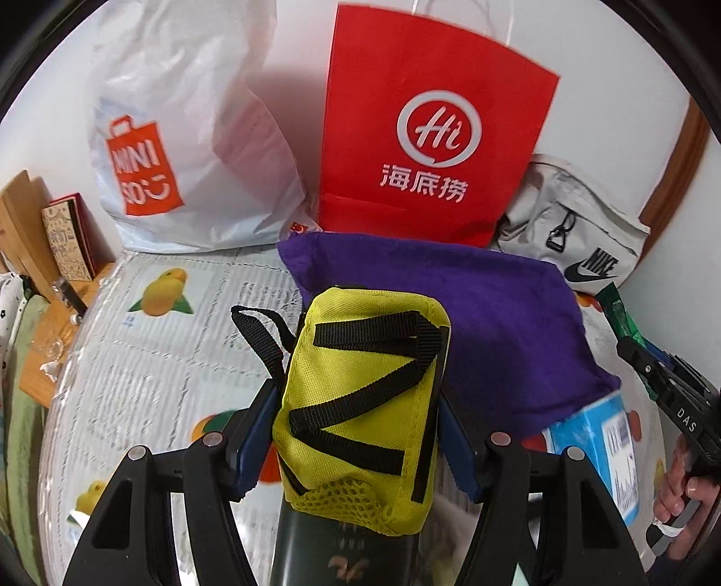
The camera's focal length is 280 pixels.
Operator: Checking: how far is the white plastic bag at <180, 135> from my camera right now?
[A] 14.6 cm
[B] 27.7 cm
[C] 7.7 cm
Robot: [A] 14.6 cm
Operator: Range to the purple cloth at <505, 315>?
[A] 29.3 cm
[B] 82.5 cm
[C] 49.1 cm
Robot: [A] 29.3 cm
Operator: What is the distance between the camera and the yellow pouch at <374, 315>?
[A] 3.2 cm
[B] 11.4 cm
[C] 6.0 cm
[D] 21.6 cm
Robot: [B] 11.4 cm
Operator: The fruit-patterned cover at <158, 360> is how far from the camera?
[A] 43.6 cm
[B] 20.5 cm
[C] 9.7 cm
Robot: [B] 20.5 cm
